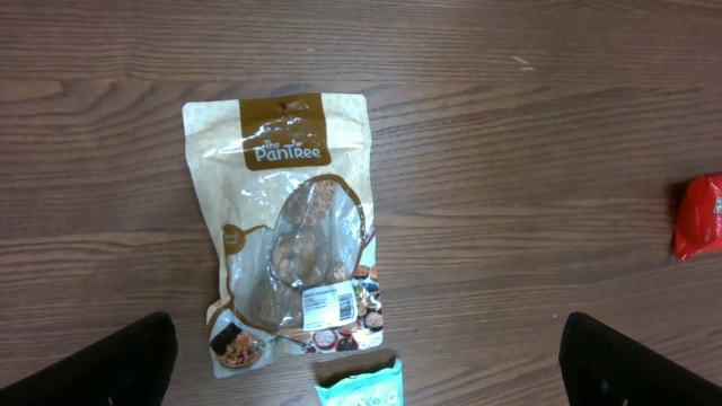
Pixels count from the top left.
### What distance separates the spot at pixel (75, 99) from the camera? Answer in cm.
I'd say 29.1 cm.

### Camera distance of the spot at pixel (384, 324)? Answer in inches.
The depth is 13.8 in.

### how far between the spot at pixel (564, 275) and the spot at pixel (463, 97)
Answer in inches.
My estimate is 8.6 in.

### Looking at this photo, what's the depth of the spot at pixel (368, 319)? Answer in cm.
Maybe 33.1 cm.

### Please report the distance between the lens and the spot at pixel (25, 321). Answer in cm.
I'd say 29.0 cm.

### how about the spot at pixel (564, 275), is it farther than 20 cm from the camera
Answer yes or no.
yes

